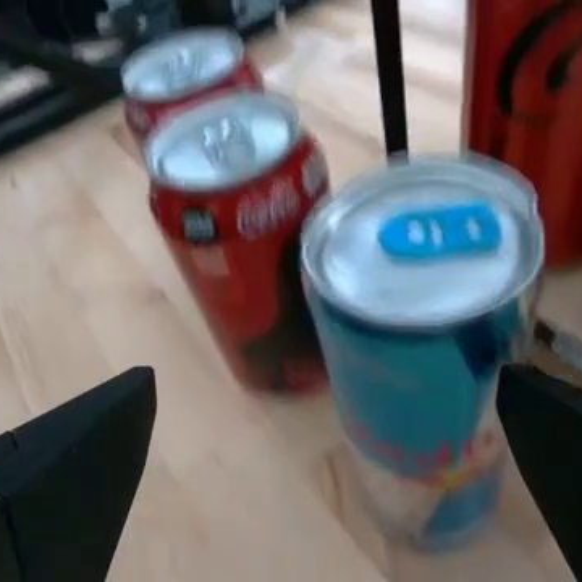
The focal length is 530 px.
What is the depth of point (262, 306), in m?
0.194
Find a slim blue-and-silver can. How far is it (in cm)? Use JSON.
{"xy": [422, 241], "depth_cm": 10.9}
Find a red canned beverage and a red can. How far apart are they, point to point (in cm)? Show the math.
Red canned beverage: pixel (235, 156), depth: about 16.9 cm
Red can: pixel (573, 55), depth: about 14.6 cm
Difference across the image: about 9.9 cm
Depth difference = 16.9 - 14.6 = 2.3 cm
Straight-line distance = sqrt(difference across the image^2 + depth difference^2) = sqrt(9.9^2 + 2.3^2) = 10.2 cm
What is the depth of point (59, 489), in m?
0.070
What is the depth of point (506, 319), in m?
0.101
